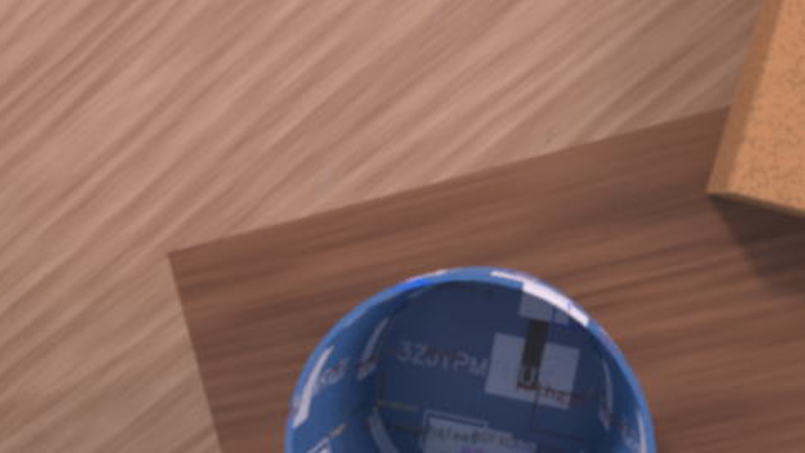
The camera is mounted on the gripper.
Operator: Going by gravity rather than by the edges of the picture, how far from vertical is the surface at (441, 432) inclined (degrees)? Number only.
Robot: 90
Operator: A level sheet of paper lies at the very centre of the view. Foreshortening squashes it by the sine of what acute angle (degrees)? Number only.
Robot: 81
